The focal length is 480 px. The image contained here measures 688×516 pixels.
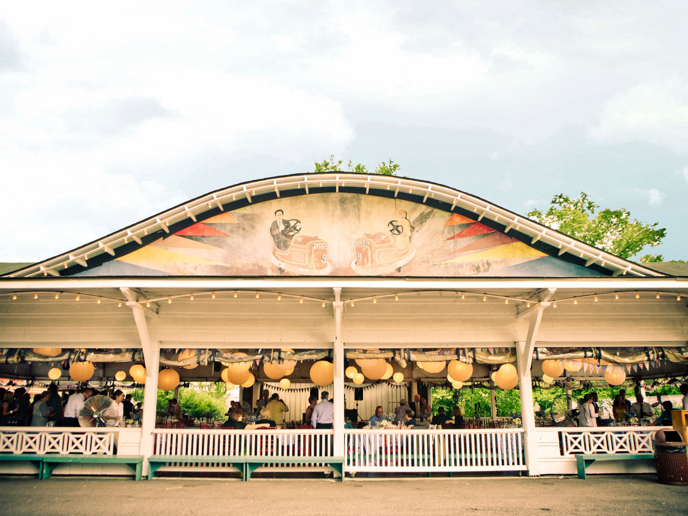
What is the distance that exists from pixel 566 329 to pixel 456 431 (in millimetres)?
3348

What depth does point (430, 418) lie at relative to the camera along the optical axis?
13.4 metres

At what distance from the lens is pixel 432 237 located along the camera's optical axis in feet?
34.7

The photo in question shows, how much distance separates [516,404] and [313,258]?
95.6ft

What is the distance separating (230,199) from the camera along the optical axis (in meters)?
10.6

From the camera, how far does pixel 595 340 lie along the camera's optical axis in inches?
419

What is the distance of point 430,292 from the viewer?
980 cm

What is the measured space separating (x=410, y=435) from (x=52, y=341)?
796cm

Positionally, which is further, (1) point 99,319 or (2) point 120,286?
(1) point 99,319

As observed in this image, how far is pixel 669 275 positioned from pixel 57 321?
1255 centimetres

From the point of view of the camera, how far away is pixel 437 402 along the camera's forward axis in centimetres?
3352

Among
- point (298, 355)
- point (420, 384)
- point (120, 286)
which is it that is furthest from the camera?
point (420, 384)

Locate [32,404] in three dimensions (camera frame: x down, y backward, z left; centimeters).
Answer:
(362, -1186, 769)

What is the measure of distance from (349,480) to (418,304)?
12.6 ft

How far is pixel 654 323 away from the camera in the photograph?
35.5 feet

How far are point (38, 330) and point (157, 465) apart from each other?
13.1 feet

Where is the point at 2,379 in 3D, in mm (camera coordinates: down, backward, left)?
(4559, -17990, 12772)

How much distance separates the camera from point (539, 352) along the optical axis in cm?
1058

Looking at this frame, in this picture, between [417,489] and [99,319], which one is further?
[99,319]

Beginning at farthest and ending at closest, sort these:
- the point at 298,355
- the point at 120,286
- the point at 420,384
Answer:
the point at 420,384, the point at 298,355, the point at 120,286

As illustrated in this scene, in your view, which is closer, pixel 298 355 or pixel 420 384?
pixel 298 355

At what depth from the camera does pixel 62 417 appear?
1189 centimetres

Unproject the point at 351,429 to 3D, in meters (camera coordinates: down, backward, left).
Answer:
(3.49, -9.86, -0.16)
